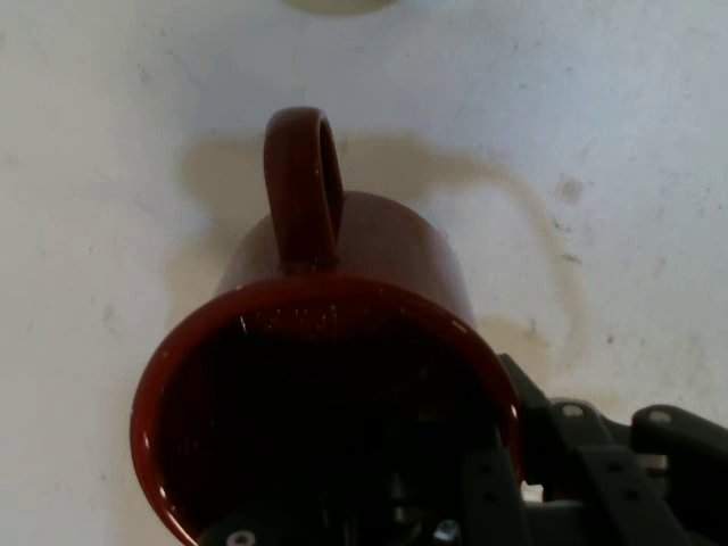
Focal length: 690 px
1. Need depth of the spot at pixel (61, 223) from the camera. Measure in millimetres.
296mm
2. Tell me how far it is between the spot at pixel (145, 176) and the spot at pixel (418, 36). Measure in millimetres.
126mm
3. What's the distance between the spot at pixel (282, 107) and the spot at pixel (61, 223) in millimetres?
108mm
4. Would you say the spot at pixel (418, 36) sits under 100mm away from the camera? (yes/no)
no
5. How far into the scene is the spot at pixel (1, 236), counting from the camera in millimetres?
299mm
